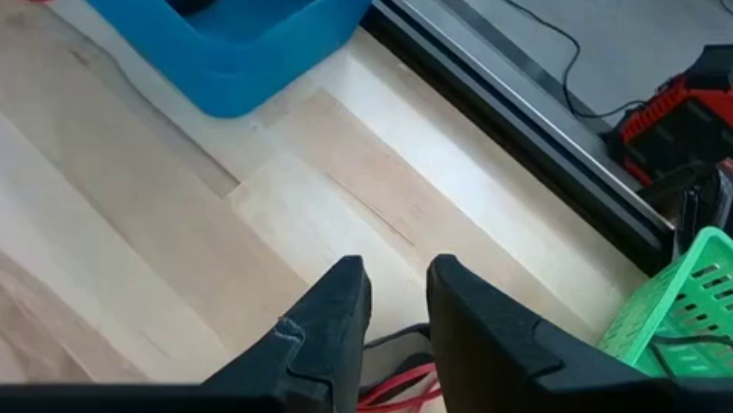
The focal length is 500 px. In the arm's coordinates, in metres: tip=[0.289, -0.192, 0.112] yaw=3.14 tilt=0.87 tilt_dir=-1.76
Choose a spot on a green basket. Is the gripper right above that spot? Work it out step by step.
Green basket: at (715, 297)
Going straight down, the gripper lands at: (321, 368)
Gap right in the picture ~ 0.189 m
Gap up in the picture ~ 0.034 m
Picture right, in the arm's axes = (cos(yaw), sin(yaw)) = (cos(3.14), sin(3.14)) = (-1.000, 0.002)
Picture up, in the arm's axes = (-sin(yaw), cos(yaw)) = (-0.002, -1.000)
Move = gap right * picture right + gap up * picture up = 0.189 * (-1.000, 0.002) + 0.034 * (-0.002, -1.000) = (-0.189, -0.034) m
New position = tip + move = (0.289, -0.192) + (-0.189, -0.034) = (0.100, -0.226) m
Length of the move = sqrt((-0.189)**2 + (-0.034)**2) = 0.192 m
Lined up (within 0.02 m)? 0.192 >= 0.02, so no
